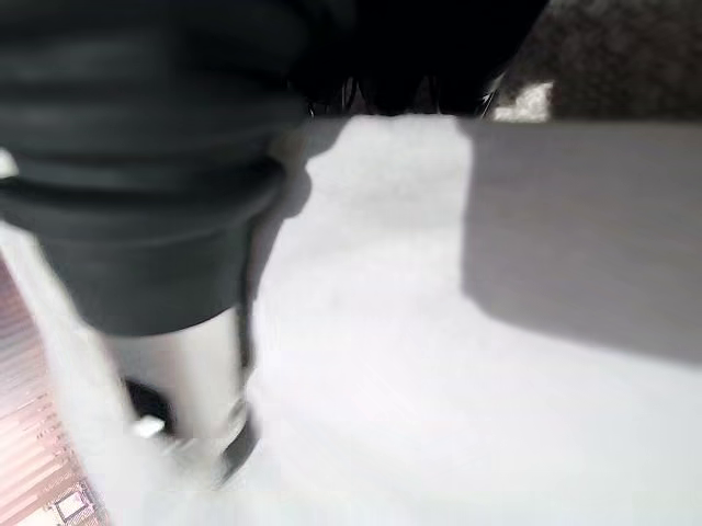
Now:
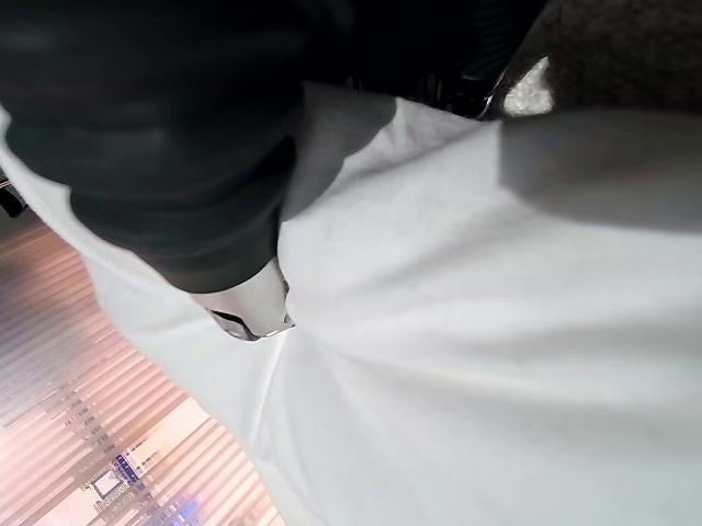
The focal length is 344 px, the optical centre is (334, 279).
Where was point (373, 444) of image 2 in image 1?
out of view
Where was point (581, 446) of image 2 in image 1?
out of view
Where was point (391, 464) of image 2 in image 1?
out of view
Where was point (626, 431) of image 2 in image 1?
out of view
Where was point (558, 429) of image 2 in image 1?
out of view
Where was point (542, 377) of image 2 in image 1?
out of view
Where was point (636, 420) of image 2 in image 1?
out of view
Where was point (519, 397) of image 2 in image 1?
out of view
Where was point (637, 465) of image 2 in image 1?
out of view
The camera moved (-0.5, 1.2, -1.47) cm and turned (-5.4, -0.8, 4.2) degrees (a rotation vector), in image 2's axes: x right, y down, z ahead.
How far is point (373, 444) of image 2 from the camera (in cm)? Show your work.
Match in image 1: out of view, so can't triangulate
Estimated depth ≈ 9.8 cm
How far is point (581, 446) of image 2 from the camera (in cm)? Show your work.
Match in image 1: out of view, so can't triangulate
Estimated depth ≈ 6.2 cm
